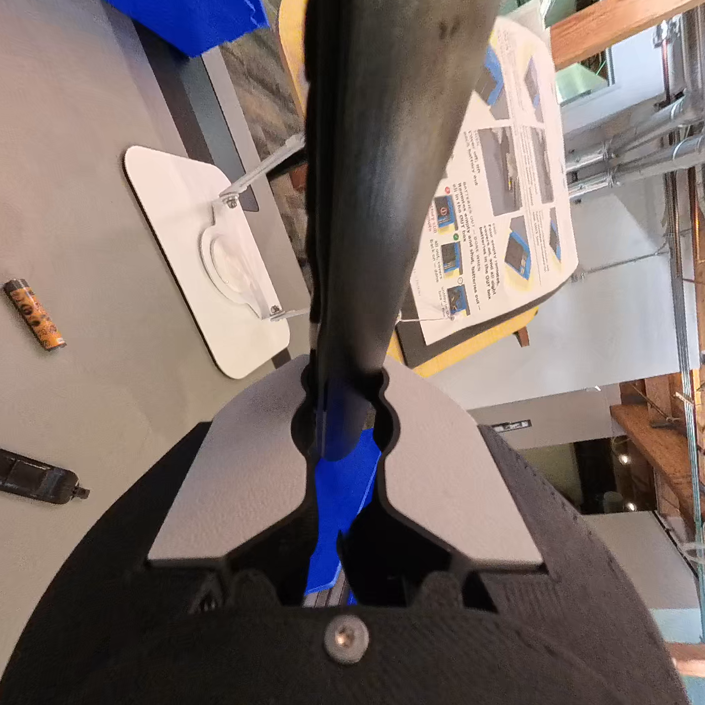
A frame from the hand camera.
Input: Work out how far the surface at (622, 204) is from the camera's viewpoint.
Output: 3892 mm
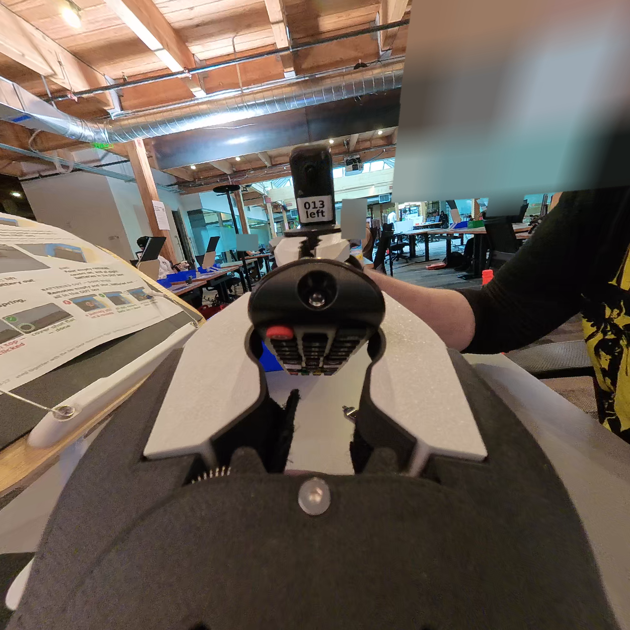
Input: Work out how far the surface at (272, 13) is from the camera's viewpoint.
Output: 2490 mm
